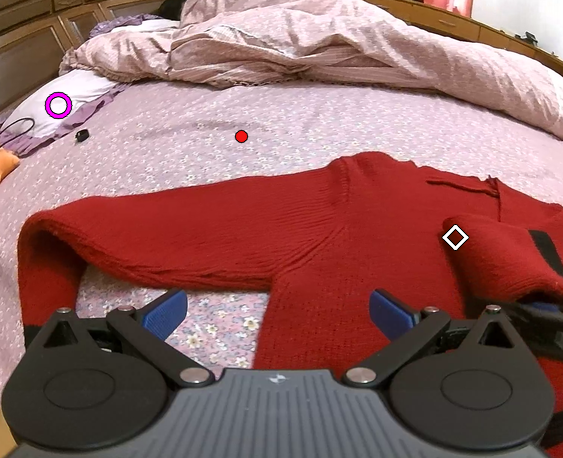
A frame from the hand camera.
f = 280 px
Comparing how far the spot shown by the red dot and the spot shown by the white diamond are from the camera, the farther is the spot shown by the red dot.
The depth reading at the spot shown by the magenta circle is 498 mm.
